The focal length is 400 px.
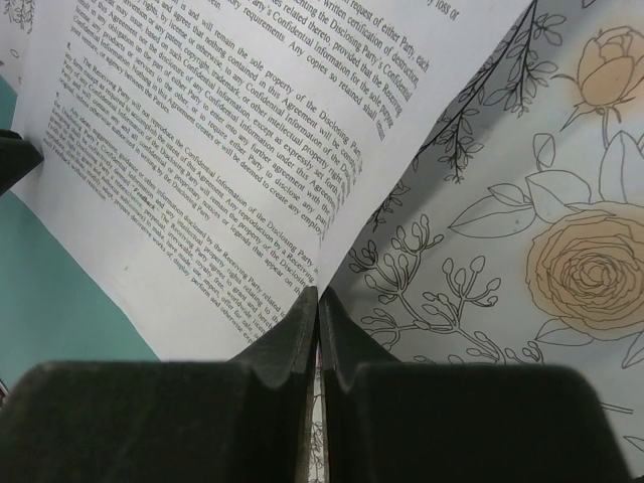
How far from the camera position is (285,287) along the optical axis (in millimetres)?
164

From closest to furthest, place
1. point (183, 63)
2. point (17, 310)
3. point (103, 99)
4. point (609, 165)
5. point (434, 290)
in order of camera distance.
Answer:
point (609, 165)
point (434, 290)
point (183, 63)
point (103, 99)
point (17, 310)

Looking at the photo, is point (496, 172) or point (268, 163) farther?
point (268, 163)

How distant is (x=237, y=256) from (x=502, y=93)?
11.6 cm

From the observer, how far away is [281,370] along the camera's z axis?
73 mm

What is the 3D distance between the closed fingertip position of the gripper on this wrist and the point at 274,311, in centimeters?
2.9

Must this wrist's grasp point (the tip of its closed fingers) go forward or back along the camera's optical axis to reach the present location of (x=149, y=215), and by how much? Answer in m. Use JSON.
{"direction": "forward", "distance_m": 0.037}

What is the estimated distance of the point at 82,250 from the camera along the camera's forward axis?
213 millimetres

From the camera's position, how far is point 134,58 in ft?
0.549

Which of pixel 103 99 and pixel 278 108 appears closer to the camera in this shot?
pixel 278 108

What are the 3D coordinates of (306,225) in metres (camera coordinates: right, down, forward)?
(-0.006, -0.008, 0.155)

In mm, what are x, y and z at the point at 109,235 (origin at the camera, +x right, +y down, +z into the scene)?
(-109, -5, 201)

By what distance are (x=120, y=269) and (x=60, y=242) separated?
0.048 m

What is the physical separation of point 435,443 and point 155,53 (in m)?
0.181

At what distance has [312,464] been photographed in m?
0.091

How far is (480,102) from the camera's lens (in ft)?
0.384

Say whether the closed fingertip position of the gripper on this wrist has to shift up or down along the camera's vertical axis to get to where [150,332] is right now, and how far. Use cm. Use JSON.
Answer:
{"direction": "down", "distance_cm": 2.6}

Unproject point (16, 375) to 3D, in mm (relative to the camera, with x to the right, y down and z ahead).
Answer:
(-219, 93, 280)

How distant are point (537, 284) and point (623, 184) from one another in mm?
36

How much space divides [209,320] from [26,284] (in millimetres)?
147

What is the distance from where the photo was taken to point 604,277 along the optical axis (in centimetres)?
11.5

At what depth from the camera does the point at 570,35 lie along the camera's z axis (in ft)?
0.341

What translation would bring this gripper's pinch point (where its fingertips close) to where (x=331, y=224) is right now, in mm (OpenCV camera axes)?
(5, -27, 1)

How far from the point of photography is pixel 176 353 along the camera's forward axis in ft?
0.660

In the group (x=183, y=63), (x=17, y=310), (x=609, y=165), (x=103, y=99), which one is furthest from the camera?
(x=17, y=310)

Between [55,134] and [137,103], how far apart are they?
6.2 centimetres

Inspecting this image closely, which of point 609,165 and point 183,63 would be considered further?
point 183,63
